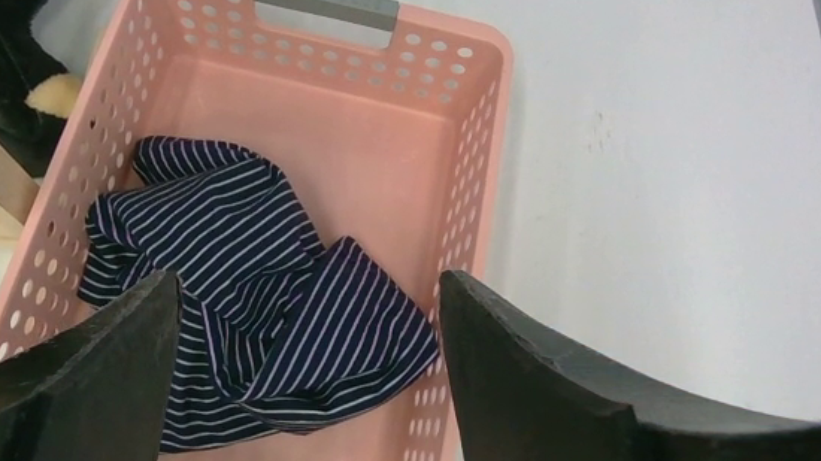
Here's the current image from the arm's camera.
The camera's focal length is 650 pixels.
1. Please indicate whether the pink basket at (476, 133) is to the right or left of the gripper jaws in the image.
Right
2. To put the pink basket at (476, 133) where the navy striped boxer shorts at (260, 328) is, should it go right or left in the photo?
Left
3. Looking from the navy striped boxer shorts at (260, 328) in the image, is the pink basket at (476, 133) up or down?
Up
